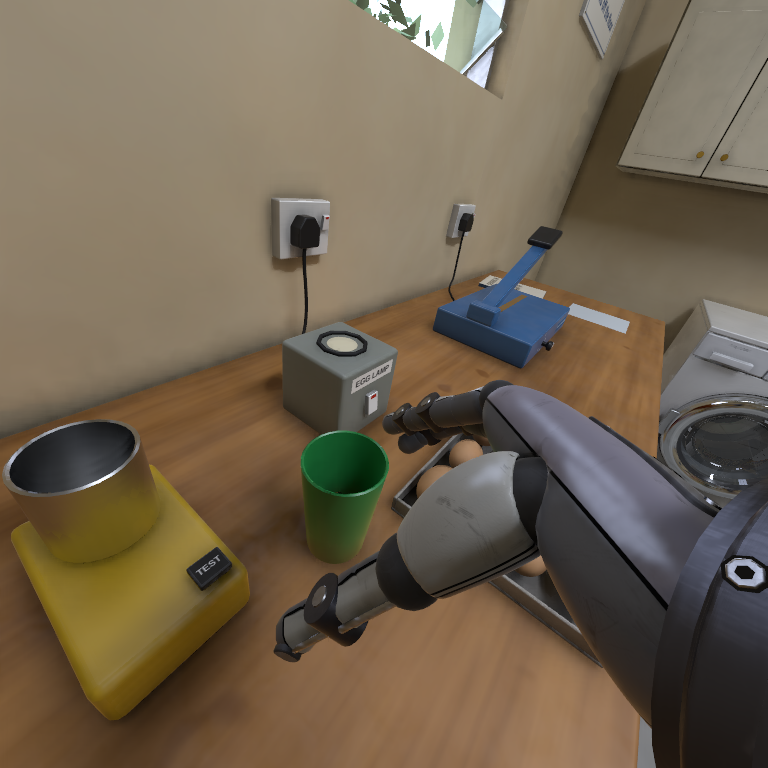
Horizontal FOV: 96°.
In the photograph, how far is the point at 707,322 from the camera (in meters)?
1.345

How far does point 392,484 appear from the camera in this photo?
40.7 centimetres

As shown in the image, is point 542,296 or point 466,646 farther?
point 542,296

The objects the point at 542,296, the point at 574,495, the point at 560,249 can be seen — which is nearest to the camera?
the point at 574,495

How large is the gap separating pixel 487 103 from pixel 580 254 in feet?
4.483

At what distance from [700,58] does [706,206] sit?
60.0cm

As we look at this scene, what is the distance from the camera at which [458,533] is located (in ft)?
0.247

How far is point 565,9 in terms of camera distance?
95.7 centimetres

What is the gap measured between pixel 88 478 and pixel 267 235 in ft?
1.340

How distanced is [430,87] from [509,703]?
3.026 ft

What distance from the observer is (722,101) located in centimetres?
123.6

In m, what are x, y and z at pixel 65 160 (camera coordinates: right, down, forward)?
(-0.307, -0.215, 0.330)

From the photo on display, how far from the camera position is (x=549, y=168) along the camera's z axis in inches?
56.37

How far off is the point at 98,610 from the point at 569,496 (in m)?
0.296

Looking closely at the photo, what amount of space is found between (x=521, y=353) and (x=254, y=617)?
2.029ft

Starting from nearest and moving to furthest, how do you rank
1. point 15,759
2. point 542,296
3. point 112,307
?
point 15,759
point 112,307
point 542,296

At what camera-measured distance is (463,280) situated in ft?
4.047

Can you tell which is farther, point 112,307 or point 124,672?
point 112,307

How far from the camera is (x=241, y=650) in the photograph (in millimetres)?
255

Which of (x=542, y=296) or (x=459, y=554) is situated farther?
(x=542, y=296)

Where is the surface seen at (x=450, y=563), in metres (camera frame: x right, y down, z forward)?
(0.015, 0.040, 0.077)

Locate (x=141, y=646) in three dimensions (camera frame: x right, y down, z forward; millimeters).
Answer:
(-148, 160, 209)

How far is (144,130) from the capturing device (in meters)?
0.366
